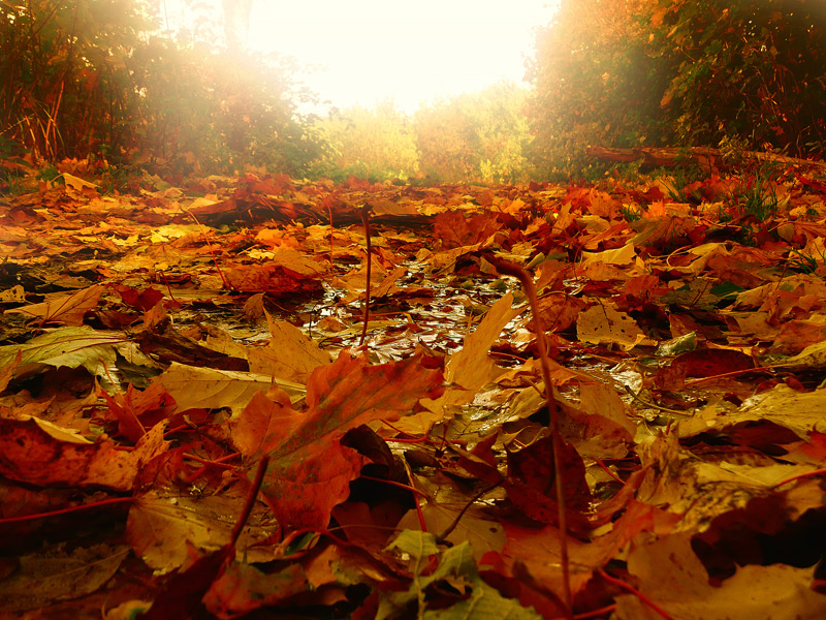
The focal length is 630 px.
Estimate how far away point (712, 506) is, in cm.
21.9
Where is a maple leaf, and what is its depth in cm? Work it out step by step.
Pixel: (323, 428)
Endpoints: (265, 494), (420, 355)
Apparent span = sqrt((420 - 265)**2 + (494 - 355)**2) = 208 px
True span ~ 8.3 cm
Depth = focal length * true span / apparent span = 630 * 8.3 / 208 = 25.1 cm
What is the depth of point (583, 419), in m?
0.33
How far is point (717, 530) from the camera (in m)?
0.21
